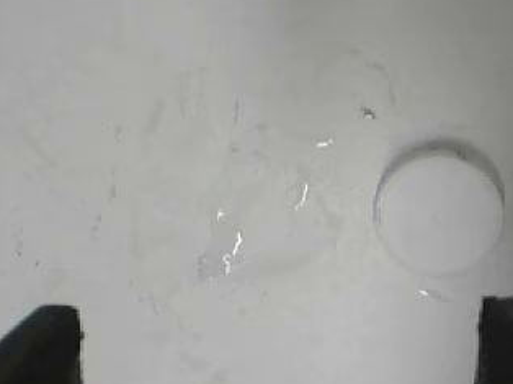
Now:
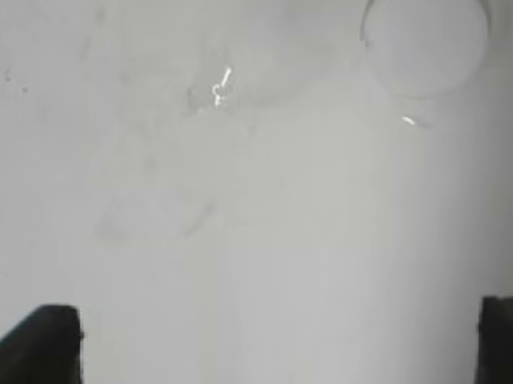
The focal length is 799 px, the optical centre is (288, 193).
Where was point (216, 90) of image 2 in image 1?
[227, 259]
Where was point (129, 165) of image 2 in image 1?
[138, 333]
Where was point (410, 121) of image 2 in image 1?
[426, 294]
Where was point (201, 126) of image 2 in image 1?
[212, 296]
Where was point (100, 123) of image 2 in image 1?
[110, 290]
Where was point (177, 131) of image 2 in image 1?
[187, 300]
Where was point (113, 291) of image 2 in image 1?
out of view
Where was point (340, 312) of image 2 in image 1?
out of view
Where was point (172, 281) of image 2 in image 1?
out of view
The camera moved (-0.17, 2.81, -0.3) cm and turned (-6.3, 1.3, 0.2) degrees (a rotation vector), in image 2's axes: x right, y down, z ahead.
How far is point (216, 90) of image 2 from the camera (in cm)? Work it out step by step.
Match in image 1: (227, 259)
Lens distortion: small
Without the rotation = (227, 259) rotated by (6.3, -1.3, -0.2) degrees = (209, 171)
Disparity in y = 171 - 90 = 81 px
Pixels from centre = 171 - 193 = -22 px
Depth = (focal length * move down - pixels from centre * move ahead) / disparity = (799 * 2.81 - (-22) * (-0.3)) / 81 = (2245.19 - 6.6) / 81 = 2238.59 / 81 = 27.6 cm
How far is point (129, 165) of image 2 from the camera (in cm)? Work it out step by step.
Match in image 1: (138, 333)
Lens distortion: small
Without the rotation = (138, 333) rotated by (6.3, -1.3, -0.2) degrees = (122, 245)
Disparity in y = 245 - 165 = 80 px
Pixels from centre = 245 - 193 = 52 px
Depth = (focal length * move down - pixels from centre * move ahead) / disparity = (799 * 2.81 - 52 * (-0.3)) / 80 = (2245.19 - (-15.6)) / 80 = 2260.79 / 80 = 28.3 cm
